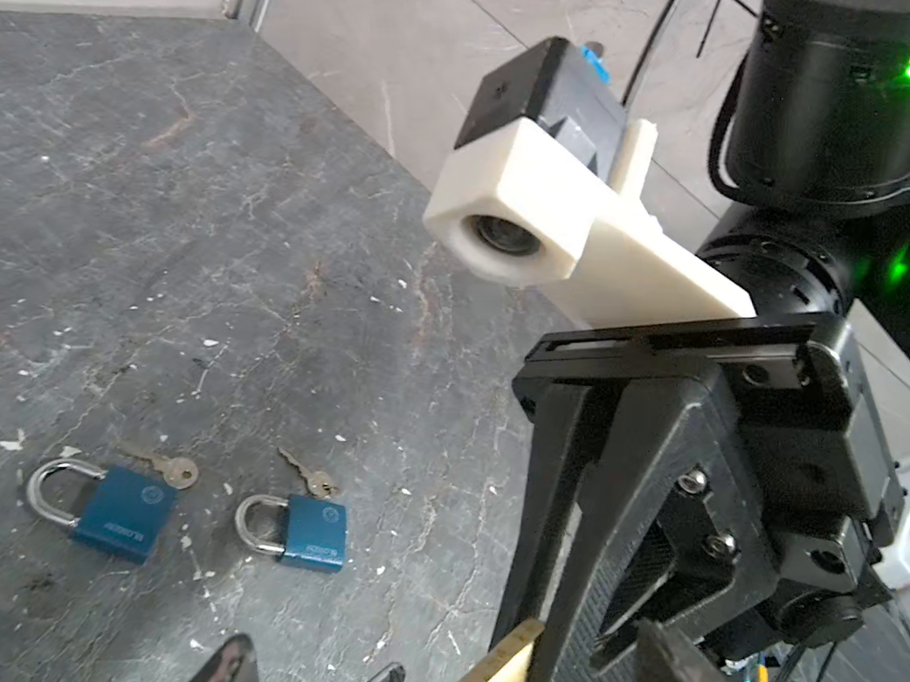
If the camera image were flipped horizontally, on which side of the key at (318, 480) would the small blue padlock at (132, 502) appear, left or right? right
In a horizontally mirrored copy of this shot, the key at (318, 480) sits on which side of the small blue padlock at (132, 502), left or right? left
